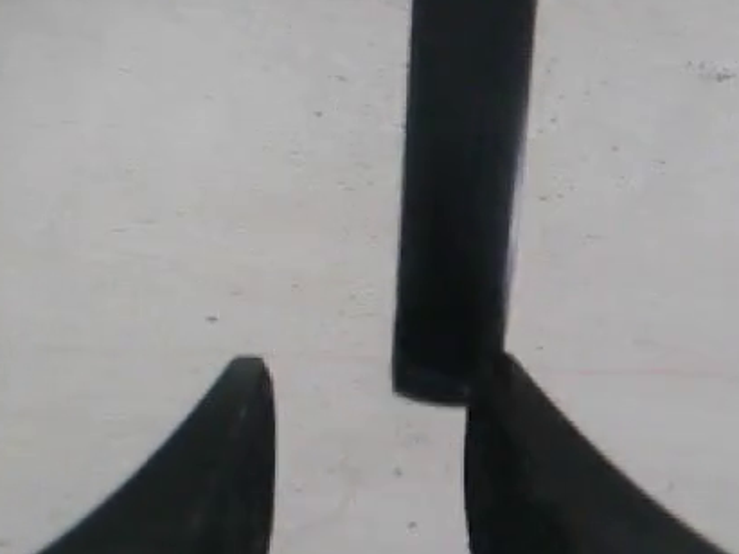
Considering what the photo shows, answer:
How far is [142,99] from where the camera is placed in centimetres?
21.1

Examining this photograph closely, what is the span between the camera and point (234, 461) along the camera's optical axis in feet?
0.299

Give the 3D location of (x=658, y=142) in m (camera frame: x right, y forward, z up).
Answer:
(0.068, 0.207, 0.032)

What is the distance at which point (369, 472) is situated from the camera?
0.218 m

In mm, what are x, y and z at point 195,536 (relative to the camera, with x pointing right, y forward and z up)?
(-15, 78, -22)

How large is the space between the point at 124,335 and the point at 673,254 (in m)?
0.133

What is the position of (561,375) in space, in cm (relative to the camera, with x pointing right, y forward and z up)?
(4.6, 21.5, -2.3)

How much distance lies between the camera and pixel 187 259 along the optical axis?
215 mm

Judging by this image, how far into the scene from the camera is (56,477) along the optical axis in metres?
0.223

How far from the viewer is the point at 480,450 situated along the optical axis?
0.355ft

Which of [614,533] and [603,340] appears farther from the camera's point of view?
[603,340]

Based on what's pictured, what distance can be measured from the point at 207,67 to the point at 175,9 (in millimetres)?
16

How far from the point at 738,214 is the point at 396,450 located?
9.8cm

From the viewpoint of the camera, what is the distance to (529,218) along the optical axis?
21.0 centimetres

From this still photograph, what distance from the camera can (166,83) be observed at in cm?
21.1

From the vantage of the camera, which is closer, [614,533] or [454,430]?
[614,533]

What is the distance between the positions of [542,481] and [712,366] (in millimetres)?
141

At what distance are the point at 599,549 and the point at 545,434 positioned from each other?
0.021 meters

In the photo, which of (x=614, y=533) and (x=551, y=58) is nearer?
(x=614, y=533)

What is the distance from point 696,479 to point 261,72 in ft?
0.462

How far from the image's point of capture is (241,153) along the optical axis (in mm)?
212
